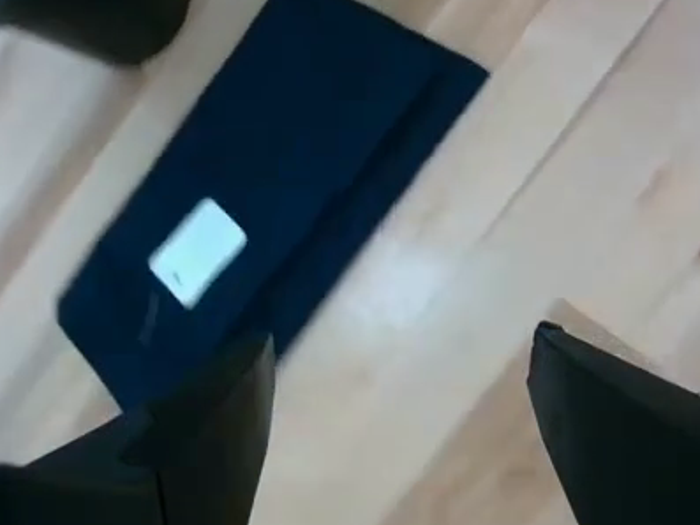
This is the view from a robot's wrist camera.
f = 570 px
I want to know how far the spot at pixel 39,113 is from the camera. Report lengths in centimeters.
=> 37.4 cm.
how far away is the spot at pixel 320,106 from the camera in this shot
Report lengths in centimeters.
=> 29.0 cm.
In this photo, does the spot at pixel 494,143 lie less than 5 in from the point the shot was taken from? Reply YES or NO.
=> NO.
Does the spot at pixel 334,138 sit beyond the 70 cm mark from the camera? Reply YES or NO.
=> NO.
